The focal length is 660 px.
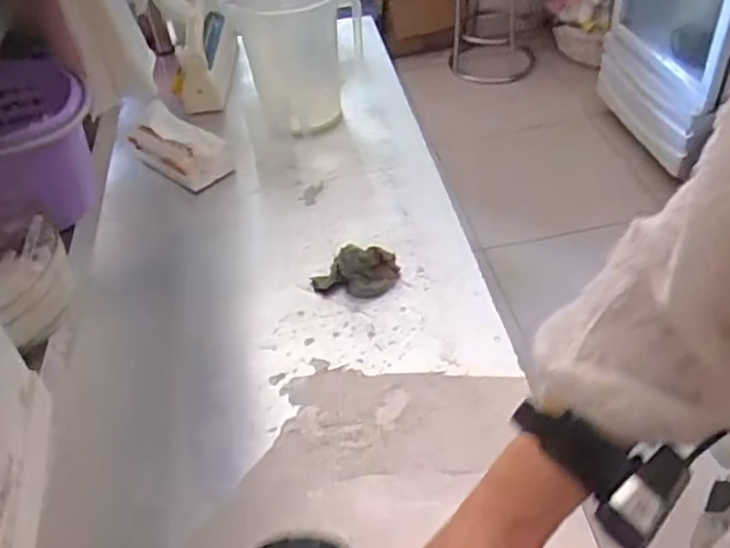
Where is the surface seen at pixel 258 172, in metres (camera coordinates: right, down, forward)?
(-0.205, -0.196, 1.277)

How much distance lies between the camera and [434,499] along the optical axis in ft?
2.309

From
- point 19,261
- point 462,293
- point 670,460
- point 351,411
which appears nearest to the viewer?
point 670,460

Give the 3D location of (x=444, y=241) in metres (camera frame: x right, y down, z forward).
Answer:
(0.125, -0.051, 1.040)

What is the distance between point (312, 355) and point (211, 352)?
229 mm

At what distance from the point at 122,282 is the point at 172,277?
96 millimetres

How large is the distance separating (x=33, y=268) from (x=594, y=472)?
545 millimetres

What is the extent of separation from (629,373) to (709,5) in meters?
2.390

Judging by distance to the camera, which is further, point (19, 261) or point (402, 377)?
point (402, 377)

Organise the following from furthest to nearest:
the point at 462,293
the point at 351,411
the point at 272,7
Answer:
the point at 272,7 > the point at 462,293 > the point at 351,411

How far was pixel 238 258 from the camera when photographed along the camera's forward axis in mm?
1361

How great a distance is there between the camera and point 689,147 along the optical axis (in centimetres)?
261.6

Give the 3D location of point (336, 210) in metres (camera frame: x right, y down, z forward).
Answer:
(-0.048, -0.109, 1.136)

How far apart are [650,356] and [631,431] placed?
5.6 centimetres

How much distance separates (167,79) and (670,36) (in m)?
1.774

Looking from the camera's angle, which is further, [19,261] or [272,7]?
[272,7]

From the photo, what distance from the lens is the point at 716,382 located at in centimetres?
43.4

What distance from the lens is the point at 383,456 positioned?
0.745m

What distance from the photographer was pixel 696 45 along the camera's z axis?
2.418 m

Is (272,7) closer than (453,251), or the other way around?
(453,251)

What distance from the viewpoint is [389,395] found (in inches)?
32.01

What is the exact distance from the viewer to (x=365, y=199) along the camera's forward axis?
1148 millimetres

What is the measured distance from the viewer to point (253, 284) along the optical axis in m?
1.049
